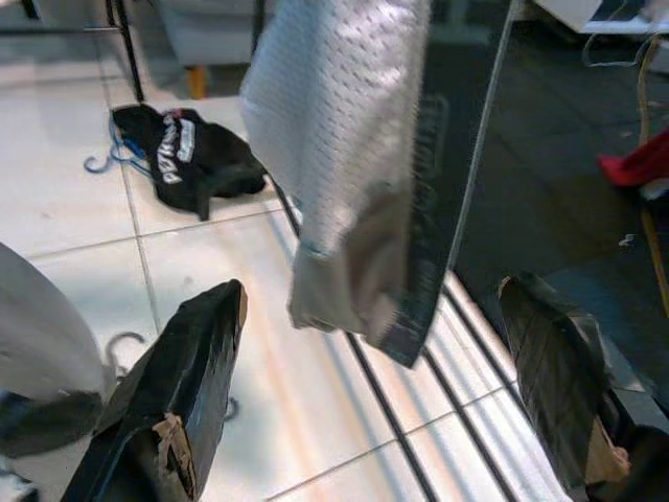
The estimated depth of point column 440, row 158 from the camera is 17.1 cm.
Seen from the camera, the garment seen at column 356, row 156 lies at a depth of 17.2 cm.
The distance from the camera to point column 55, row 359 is 33.0 cm.
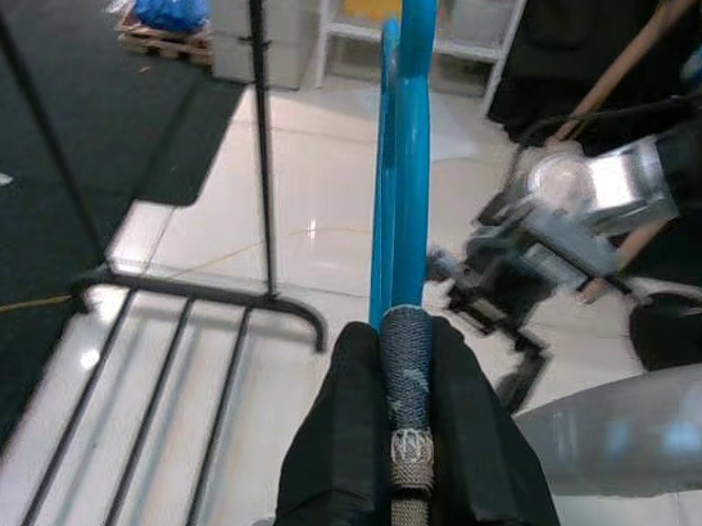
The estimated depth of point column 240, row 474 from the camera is 88.4 cm.
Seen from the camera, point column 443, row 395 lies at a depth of 7.8 cm.
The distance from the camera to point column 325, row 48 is 147.1 cm.
